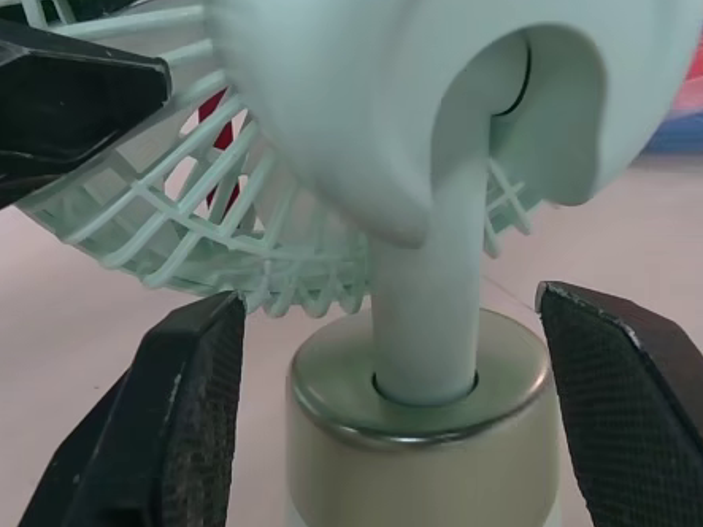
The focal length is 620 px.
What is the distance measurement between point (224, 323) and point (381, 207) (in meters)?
0.040

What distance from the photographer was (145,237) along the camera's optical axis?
0.097m

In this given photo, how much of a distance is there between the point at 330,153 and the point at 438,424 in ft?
0.200

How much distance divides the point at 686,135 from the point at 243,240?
306 millimetres

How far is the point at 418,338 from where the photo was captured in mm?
102

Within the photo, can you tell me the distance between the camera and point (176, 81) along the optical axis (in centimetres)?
8.9

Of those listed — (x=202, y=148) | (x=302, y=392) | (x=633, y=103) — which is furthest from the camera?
(x=302, y=392)

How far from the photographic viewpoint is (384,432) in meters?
0.106

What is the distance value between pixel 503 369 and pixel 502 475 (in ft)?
0.061

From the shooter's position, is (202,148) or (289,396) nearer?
(202,148)

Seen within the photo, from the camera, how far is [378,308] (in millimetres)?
103

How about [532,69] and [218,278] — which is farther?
[218,278]

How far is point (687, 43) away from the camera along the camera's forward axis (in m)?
0.068

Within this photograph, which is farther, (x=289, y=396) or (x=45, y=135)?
(x=289, y=396)

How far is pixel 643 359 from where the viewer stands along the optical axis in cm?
7.1

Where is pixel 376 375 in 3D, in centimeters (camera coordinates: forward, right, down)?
(11.5, 0.5, 2.0)

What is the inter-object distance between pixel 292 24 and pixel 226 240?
0.050 meters

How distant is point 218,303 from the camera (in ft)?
0.322

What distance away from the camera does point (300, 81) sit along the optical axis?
6.1 centimetres

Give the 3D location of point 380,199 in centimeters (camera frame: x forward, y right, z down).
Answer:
(6.4, 0.3, -0.7)

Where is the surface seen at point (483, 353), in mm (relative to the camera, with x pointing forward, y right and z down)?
(121, 25, 17)

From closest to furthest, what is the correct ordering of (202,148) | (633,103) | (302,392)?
(633,103), (202,148), (302,392)
